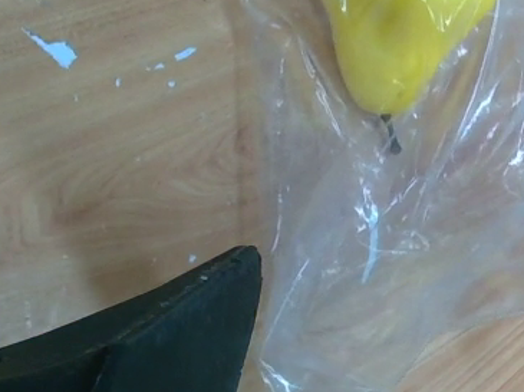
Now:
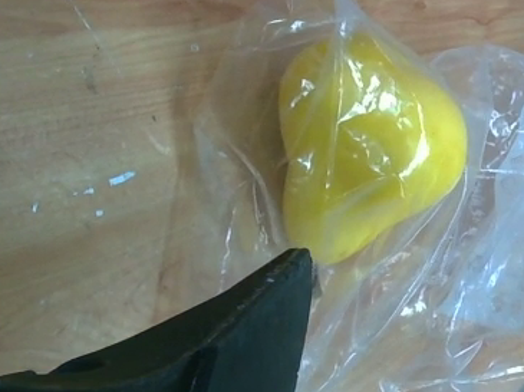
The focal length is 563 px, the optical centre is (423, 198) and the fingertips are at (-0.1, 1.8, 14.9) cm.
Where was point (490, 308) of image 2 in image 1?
out of view
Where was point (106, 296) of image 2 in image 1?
[191, 155]
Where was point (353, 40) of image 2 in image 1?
out of view
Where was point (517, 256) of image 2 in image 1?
out of view
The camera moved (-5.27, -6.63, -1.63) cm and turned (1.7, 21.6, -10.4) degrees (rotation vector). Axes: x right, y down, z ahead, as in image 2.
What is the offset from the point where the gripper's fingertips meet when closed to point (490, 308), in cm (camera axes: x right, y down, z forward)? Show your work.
Same point in image 1: out of view, so can't triangulate
Depth ≈ 34.3 cm
Right of the camera = (x - centre x) * depth / focal length = (490 - 423) * 34.3 / 563 = 4.1 cm
Down from the camera = (y - centre y) * depth / focal length = (308 - 198) * 34.3 / 563 = 6.7 cm
Offset = (right, down, depth) - fingertips = (4.1, 6.7, 34.3) - (-0.1, 1.8, 14.9) = (4.2, 4.9, 19.4) cm
If I closed now, would that point be between the fingertips? no
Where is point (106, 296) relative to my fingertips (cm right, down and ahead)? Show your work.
Same point in image 1: (191, 155)
Lens distortion: small
Corrected for the turn = (191, 155) rotated by (-1.7, -21.6, 10.4) degrees = (-102, 87)
Disparity in y = 87 - 296 = -209 px
Pixels from centre = 87 - 198 = -111 px
Depth = (focal length * move down - pixels from centre * move ahead) / disparity = (563 * (-6.63) - (-111) * (-1.63)) / (-209) = (-3732.69 - 180.93) / (-209) = -3913.62 / (-209) = 18.7 cm
Right of the camera ≈ -10.7 cm
Down from the camera ≈ 3.3 cm
Offset = (right, down, depth) - fingertips = (-10.7, 3.3, 18.7) - (-0.1, 1.8, 14.9) = (-10.6, 1.5, 3.8) cm
If I closed now, would that point be between the fingertips? no
